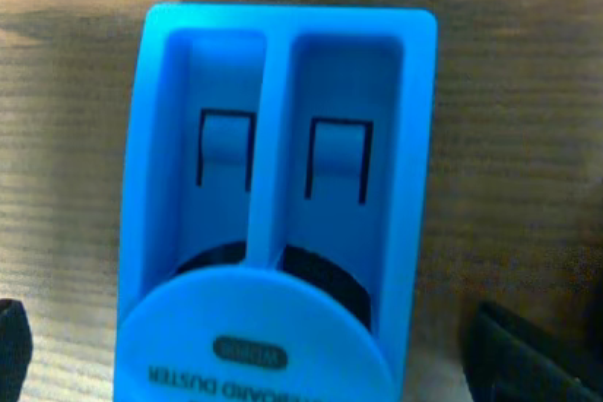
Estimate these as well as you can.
Give the lateral move that would center the gripper on the blue case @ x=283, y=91. Roughly is fine.
8mm to the right

How much farther forward along the tool axis is the blue case than the fingertips? Roughly is fine.
7mm

In this wrist-cam shot, should you move up or down to point straight at the blue case?
(A) down
(B) up
B

